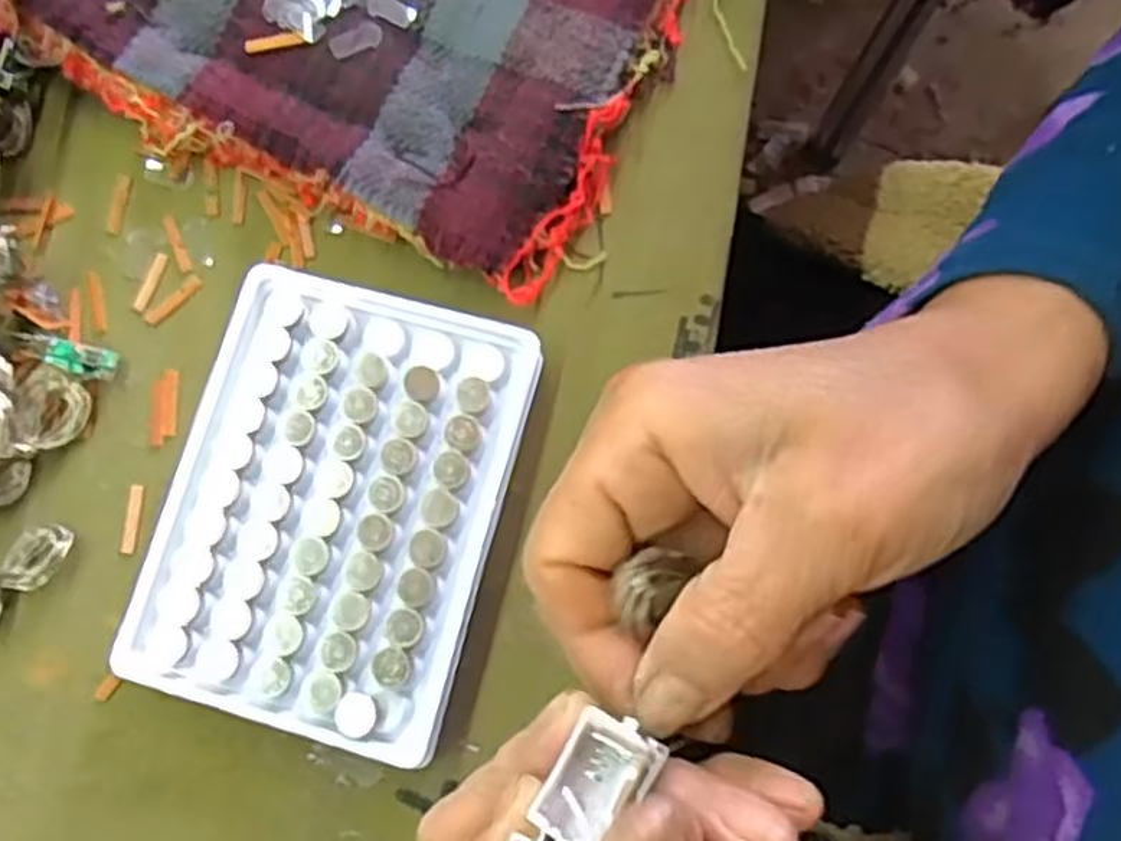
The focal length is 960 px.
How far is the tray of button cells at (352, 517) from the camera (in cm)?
28.4
